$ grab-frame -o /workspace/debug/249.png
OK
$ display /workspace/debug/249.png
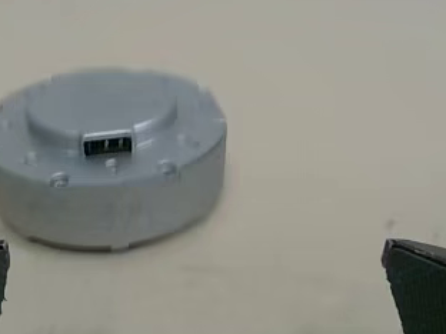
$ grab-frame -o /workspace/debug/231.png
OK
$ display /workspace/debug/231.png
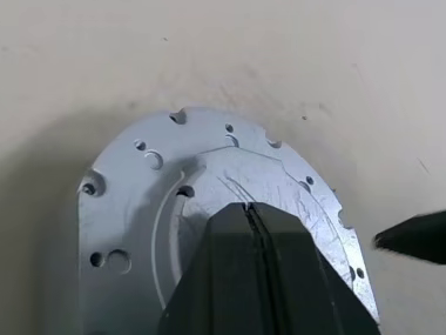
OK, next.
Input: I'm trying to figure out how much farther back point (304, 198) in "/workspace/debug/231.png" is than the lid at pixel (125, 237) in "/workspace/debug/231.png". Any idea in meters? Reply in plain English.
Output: The difference in camera distance, point (304, 198) in "/workspace/debug/231.png" minus the lid at pixel (125, 237) in "/workspace/debug/231.png", is 0.036 m.
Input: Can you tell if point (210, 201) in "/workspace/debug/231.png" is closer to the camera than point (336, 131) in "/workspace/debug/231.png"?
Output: Yes.
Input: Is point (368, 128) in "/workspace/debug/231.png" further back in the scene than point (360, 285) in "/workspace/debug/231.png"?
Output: Yes.
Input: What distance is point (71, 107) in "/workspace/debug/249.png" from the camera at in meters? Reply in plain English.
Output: From the lens, point (71, 107) in "/workspace/debug/249.png" is about 0.185 m away.
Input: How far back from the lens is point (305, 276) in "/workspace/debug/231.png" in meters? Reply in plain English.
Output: Point (305, 276) in "/workspace/debug/231.png" sits 0.067 m from the camera.
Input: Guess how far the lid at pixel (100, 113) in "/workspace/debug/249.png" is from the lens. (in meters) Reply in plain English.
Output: From the lens, the lid at pixel (100, 113) in "/workspace/debug/249.png" is about 0.182 m away.
